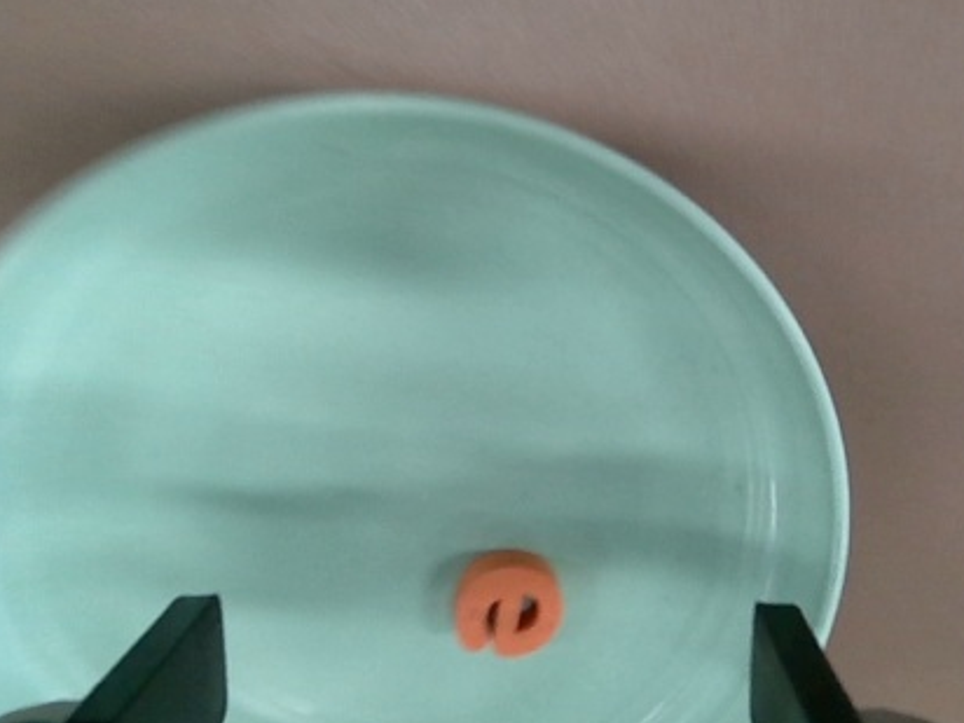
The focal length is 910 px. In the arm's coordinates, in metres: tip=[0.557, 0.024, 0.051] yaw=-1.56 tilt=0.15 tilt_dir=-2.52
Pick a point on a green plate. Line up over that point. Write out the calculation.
Green plate: pixel (83, 314)
Spot straight below the gripper: (488, 501)
Gap right in the image ~ -0.080 m
Gap up in the image ~ 0.051 m
Image right, in the arm's axes = (cos(yaw), sin(yaw)) = (cos(-1.56), sin(-1.56)) = (0.011, -1.000)
Image up, in the arm's axes = (-sin(yaw), cos(yaw)) = (1.000, 0.011)
Move = gap right * image right + gap up * image up = -0.080 * (0.011, -1.000) + 0.051 * (1.000, 0.011) = (0.050, 0.081) m
New position = tip + move = (0.557, 0.024) + (0.050, 0.081) = (0.607, 0.105) m
Distance to move = sqrt(0.050**2 + 0.081**2) = 0.095 m
Lined up before moving (within 0.02 m)? 0.095 >= 0.02, so no
